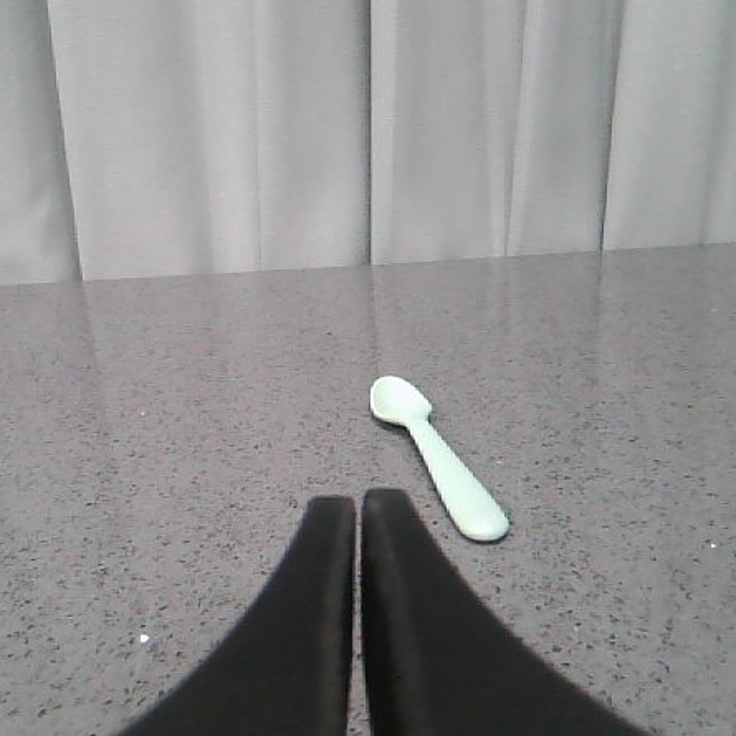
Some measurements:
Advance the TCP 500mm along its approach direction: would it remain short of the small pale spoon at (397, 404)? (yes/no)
no
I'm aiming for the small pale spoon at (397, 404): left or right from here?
Going by the photo, right.
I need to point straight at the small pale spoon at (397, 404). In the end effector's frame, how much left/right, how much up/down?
You'd move 31mm right and 131mm down.
